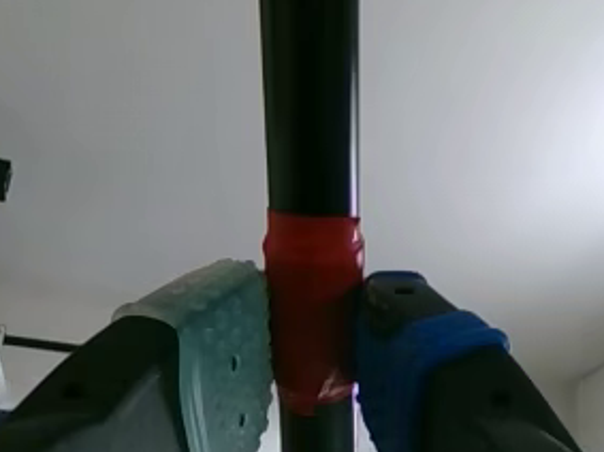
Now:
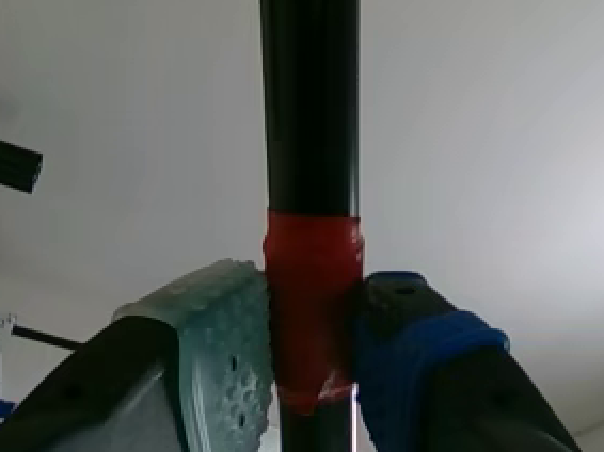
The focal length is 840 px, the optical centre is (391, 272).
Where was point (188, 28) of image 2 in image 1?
[136, 14]
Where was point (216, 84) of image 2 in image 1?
[173, 67]
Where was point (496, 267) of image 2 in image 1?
[481, 218]
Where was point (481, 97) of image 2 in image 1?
[441, 47]
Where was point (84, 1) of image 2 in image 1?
out of view
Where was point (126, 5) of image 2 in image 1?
out of view
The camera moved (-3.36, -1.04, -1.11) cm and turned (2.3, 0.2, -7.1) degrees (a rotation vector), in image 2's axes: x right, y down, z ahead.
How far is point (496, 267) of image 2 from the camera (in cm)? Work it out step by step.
Same point in image 1: (481, 218)
Lens distortion: small
Without the rotation = (481, 218) rotated by (-2.3, -0.2, 7.1) degrees = (482, 263)
Disparity in x = 482 - 496 = -14 px
Pixels from centre = 482 - 391 = 91 px
Depth = (focal length * move right - pixels from centre * move ahead) / disparity = (840 * (-3.36) - 91 * (-1.11)) / (-14) = (-2822.4 - (-101.01)) / (-14) = -2721.39 / (-14) = 194.4 cm
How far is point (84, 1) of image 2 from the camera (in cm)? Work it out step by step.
Same point in image 1: out of view, so can't triangulate
Estimated depth ≈ 137.2 cm
